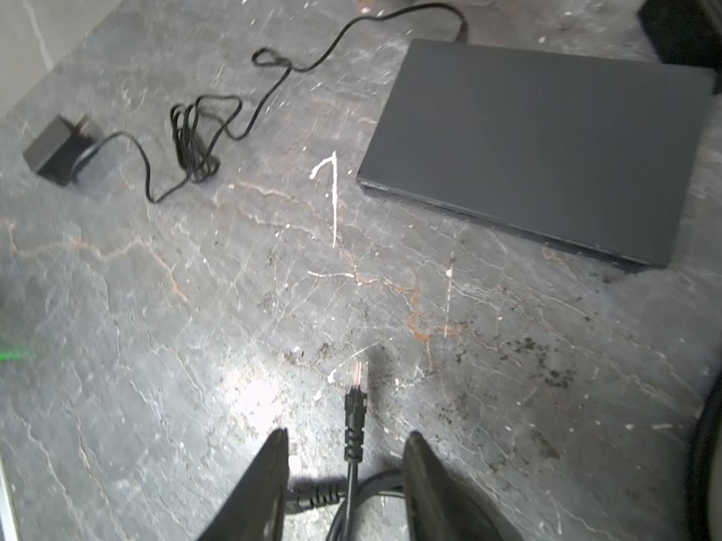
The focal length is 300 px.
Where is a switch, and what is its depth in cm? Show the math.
Position in the image: (536, 150)
Opposite edges: (511, 228), (557, 53)
Span in the image = sqrt((557 - 511)^2 + (228 - 53)^2) = 181 px
Real span: about 10.3 cm
Depth = focal length * real span / span in the image = 300 * 10.3 / 181 = 17.1 cm
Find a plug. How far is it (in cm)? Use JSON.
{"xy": [358, 374], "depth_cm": 18.3}
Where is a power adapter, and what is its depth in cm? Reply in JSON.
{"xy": [55, 150], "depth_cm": 26.9}
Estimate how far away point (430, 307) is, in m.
0.183
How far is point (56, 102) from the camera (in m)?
0.334
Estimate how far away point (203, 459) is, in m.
0.194
